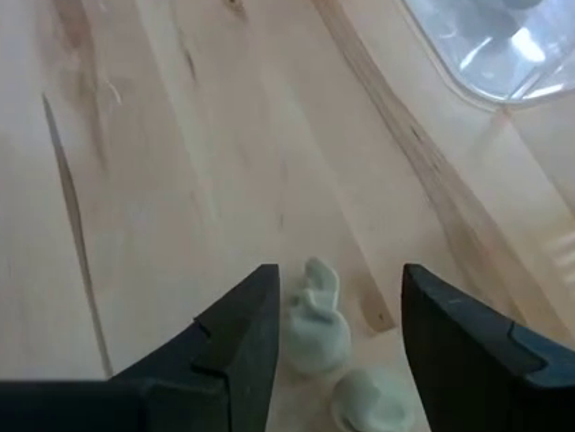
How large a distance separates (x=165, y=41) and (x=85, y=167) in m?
0.065

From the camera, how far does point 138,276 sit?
14.2 cm

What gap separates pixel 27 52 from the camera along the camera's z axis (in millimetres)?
175

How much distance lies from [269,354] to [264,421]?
0.013m

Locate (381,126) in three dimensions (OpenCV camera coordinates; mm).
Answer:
(38, -36, 177)

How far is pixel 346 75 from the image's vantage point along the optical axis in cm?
18.7

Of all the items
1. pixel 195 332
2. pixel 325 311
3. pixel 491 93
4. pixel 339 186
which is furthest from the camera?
pixel 491 93

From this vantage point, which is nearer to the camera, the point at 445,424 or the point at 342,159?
the point at 445,424

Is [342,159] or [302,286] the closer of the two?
[302,286]

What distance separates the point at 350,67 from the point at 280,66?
30 mm

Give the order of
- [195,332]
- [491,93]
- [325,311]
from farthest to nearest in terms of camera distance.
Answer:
[491,93] → [325,311] → [195,332]

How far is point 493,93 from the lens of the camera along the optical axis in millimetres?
190

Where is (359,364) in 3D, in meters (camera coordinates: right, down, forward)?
(0.023, 0.046, 0.137)

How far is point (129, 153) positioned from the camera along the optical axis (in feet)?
0.525

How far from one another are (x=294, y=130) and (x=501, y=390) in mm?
128

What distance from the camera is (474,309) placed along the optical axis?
7.9cm

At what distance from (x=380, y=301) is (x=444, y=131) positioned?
0.079 m

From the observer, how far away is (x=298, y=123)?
0.569 feet

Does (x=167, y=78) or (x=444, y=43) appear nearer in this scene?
(x=167, y=78)

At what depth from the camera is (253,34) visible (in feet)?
0.628

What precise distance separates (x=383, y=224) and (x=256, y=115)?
0.064 meters

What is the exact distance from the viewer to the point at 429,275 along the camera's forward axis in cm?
9.8

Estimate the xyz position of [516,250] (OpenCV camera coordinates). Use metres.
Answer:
(0.085, 0.013, 0.159)
